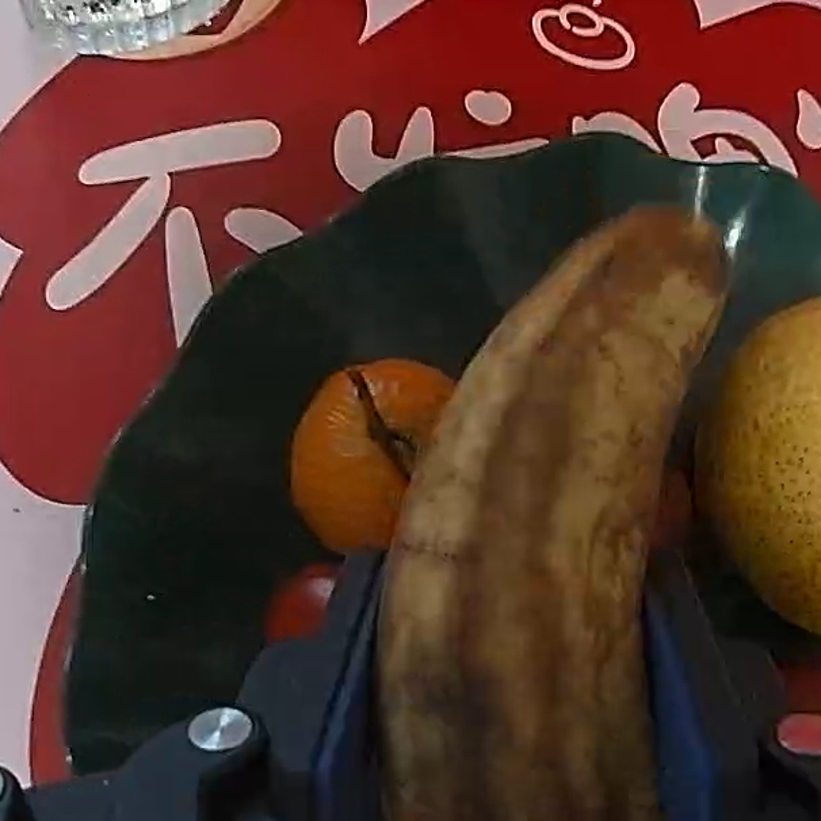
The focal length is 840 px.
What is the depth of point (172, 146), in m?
0.204
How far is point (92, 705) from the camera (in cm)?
12.6
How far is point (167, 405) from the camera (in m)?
0.152
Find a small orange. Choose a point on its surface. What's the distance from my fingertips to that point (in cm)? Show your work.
Where the fingertips would meet: at (499, 582), depth ~ 13.1 cm
Small orange: at (366, 422), depth ~ 14.6 cm
Ahead = object depth - fingertip depth = 14.6 - 13.1 = 1.5 cm
Right of the fingertips ~ -2.4 cm
Down from the fingertips ~ -2.5 cm
Total distance = sqrt(ahead**2 + right**2 + down**2) = sqrt(1.5**2 + (-2.4)**2 + (-2.5)**2) = 3.8 cm
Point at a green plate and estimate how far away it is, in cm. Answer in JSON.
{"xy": [193, 533], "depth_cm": 14.8}
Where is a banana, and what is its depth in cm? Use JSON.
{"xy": [523, 813], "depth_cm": 8.5}
